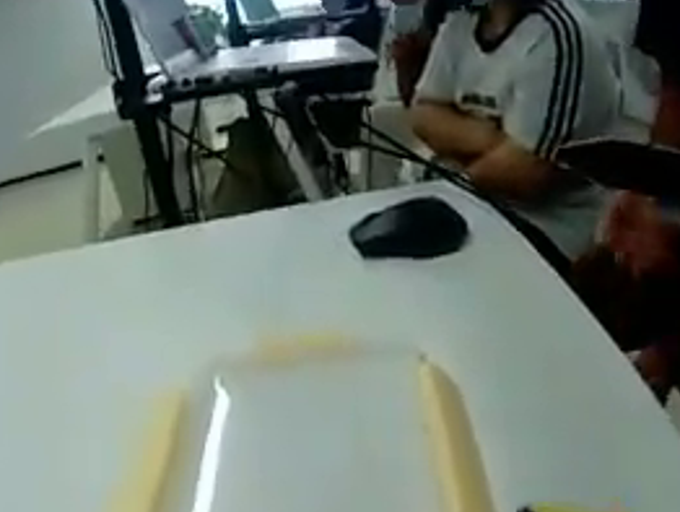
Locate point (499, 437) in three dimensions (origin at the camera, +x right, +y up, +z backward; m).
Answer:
(0.085, -0.089, -0.259)

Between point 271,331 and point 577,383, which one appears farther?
point 271,331

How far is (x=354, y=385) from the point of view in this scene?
31.1 cm

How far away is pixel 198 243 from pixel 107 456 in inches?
11.44

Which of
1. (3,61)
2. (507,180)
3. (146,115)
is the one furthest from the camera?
(3,61)

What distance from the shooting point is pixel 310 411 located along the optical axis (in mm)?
296

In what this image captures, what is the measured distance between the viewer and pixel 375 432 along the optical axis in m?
0.276

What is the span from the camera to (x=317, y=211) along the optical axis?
1.847 ft

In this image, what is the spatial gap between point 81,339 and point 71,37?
4395mm

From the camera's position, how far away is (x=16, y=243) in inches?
111.50

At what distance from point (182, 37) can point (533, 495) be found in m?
0.719

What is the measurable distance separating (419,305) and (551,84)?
0.649 meters

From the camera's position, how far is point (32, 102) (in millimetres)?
3968

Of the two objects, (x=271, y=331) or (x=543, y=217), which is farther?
(x=543, y=217)

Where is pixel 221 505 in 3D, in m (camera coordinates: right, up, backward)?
(-0.052, -0.120, -0.240)

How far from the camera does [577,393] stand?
277mm

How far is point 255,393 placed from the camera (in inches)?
12.37

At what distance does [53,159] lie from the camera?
165.58 inches

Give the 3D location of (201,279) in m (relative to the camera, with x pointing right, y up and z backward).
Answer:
(-0.119, -0.020, -0.459)

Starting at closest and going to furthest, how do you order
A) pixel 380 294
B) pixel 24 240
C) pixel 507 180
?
1. pixel 380 294
2. pixel 507 180
3. pixel 24 240

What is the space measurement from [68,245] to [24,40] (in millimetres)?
2384

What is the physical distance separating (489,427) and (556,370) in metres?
0.061

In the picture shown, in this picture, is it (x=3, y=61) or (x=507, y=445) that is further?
(x=3, y=61)
